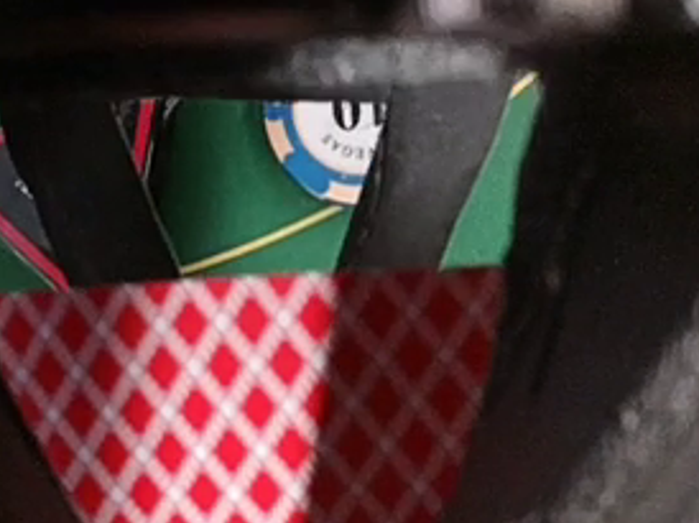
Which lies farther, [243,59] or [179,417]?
[179,417]

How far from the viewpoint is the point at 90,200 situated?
96 millimetres

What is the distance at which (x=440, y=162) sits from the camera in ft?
0.322

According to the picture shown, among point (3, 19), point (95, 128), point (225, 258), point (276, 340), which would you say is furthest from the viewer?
point (225, 258)

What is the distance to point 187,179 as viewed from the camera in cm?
19.1

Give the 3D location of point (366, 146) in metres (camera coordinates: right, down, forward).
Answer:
(0.003, -0.023, 0.173)

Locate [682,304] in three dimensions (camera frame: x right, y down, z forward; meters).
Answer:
(0.013, 0.002, 0.031)

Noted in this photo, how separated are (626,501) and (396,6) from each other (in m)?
0.022

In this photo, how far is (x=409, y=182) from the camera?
0.098 meters

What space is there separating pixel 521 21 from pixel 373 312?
0.084 ft

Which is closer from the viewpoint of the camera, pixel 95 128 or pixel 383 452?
pixel 383 452

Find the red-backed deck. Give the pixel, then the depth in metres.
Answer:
[233, 437], 0.051 metres

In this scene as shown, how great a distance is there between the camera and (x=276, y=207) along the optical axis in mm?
190

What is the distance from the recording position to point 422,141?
0.321 ft

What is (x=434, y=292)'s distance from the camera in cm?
5.1

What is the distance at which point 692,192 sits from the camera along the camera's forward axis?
3.1 centimetres
